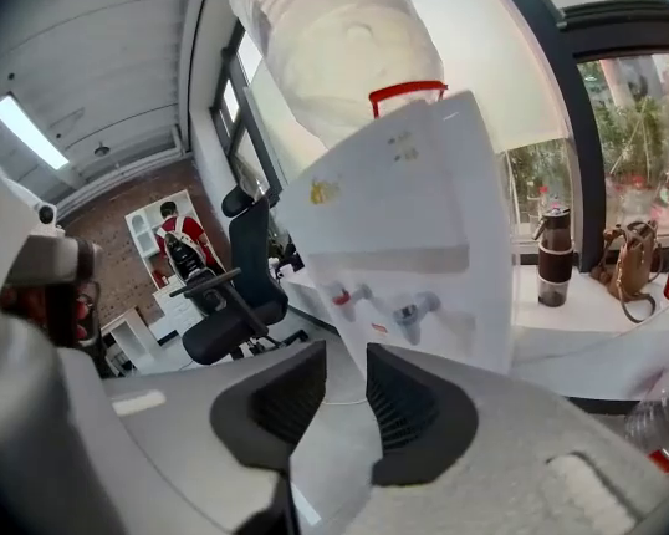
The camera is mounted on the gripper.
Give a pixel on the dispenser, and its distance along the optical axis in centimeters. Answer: x=407, y=227, 13.6 cm
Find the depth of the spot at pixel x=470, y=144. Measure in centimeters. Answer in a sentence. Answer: In camera coordinates, the spot at pixel x=470, y=144 has a depth of 7.5 cm.
